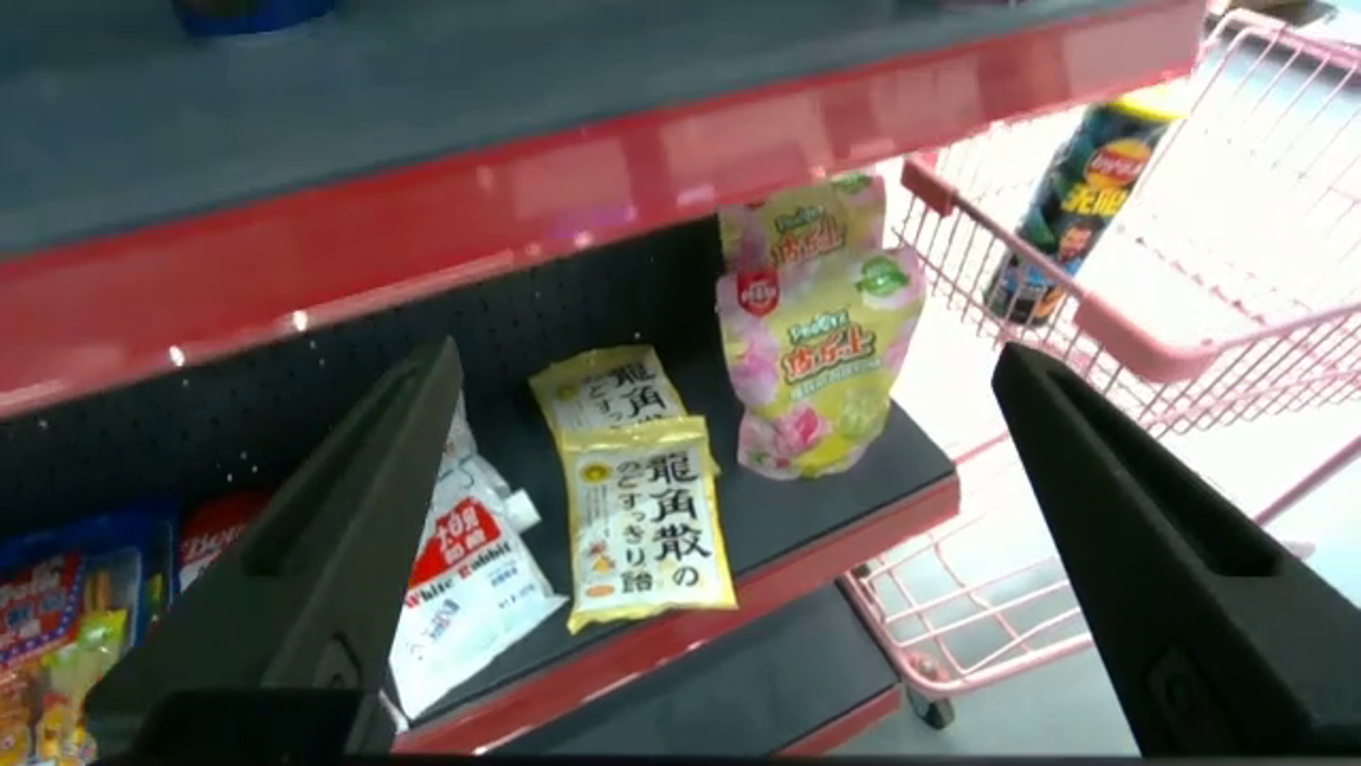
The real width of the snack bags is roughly 12.2 cm.
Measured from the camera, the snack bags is 58.3 cm away.
